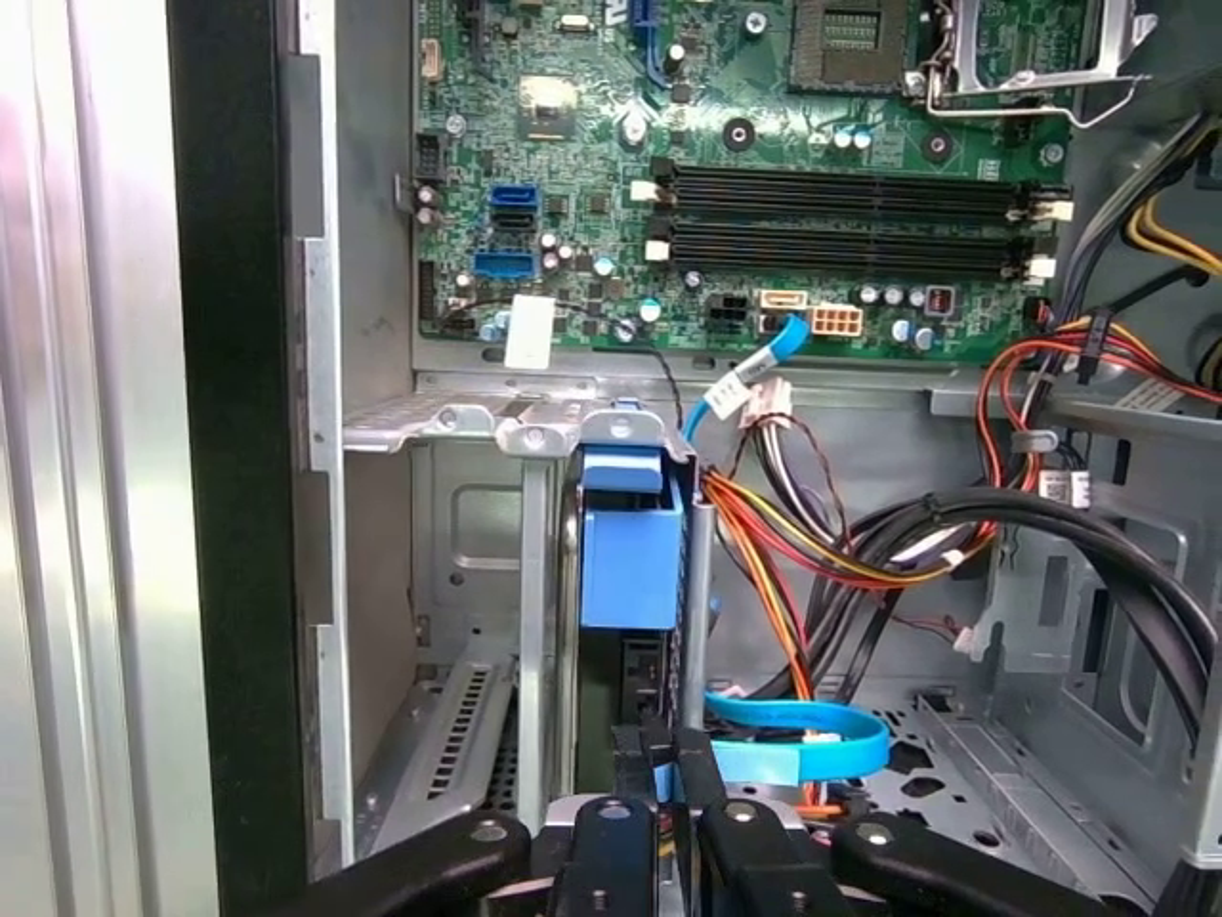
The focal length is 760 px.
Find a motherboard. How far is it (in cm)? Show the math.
Position in the image: (690, 170)
Opposite edges: (413, 181), (1060, 181)
Size in the image = 1060 − 413 = 647 px
Actual size ≈ 24.2 cm
Depth = focal length × actual size / size in the image = 760 × 24.2 / 647 = 28.4 cm
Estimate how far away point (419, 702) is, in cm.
28.3
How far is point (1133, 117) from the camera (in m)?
0.277
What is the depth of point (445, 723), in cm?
26.7
